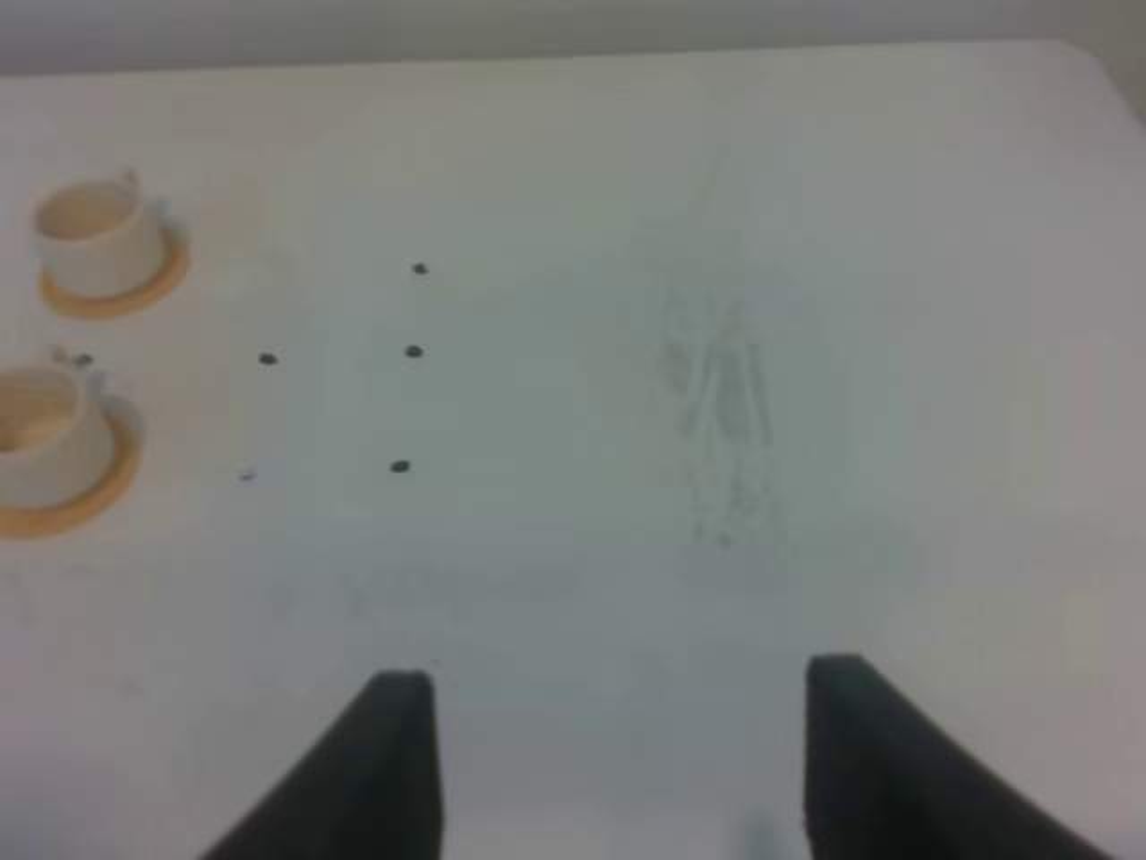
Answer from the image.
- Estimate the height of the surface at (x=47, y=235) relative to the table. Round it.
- about 3 centimeters
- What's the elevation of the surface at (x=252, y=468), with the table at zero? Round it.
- about 0 centimeters
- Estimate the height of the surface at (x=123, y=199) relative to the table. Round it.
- about 3 centimeters
